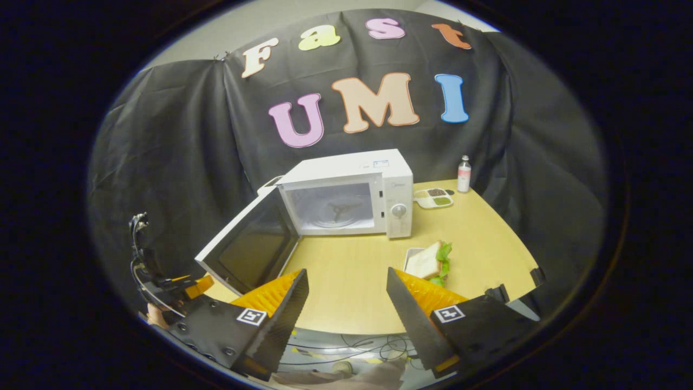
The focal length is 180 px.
The distance between the lens and the spot at pixel [389, 176] is 43 cm.
A straight line from the spot at pixel [389, 176] to the spot at pixel [379, 142] would be 41 cm long.
The spot at pixel [418, 264] lies at roughly 36 cm from the camera.
Comparing the spot at pixel [452, 220] with the spot at pixel [379, 142], the object at greater depth is the spot at pixel [379, 142].
The estimated distance from the spot at pixel [418, 264] to the spot at pixel [273, 208] is 44 cm.
Taking depth into account, the spot at pixel [452, 220] and the spot at pixel [320, 285] are 52 cm apart.
